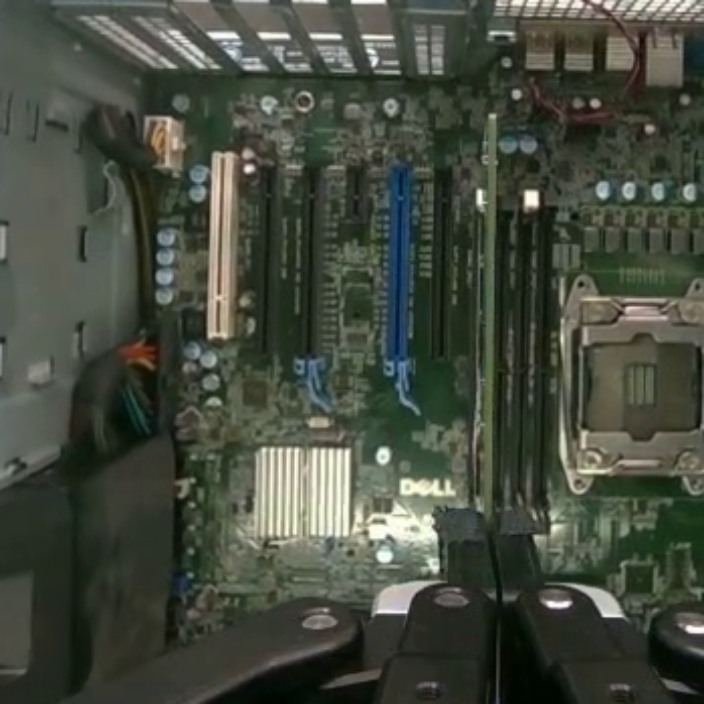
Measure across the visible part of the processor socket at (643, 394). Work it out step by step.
Physical size ≈ 8.3 cm
Endpoints: (643, 299), (643, 475)
Apparent size = 475 - 299 = 176 px
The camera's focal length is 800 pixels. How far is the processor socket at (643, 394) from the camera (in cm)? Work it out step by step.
Distance = focal length * physical size / apparent size = 800 * 8.3 / 176 = 37.7 cm
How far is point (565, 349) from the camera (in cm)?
37.5
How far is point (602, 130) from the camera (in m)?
0.381
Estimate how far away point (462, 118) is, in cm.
38.1
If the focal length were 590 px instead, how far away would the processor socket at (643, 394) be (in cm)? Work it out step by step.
Distance = focal length * physical size / apparent size = 590 * 8.3 / 176 = 27.8 cm
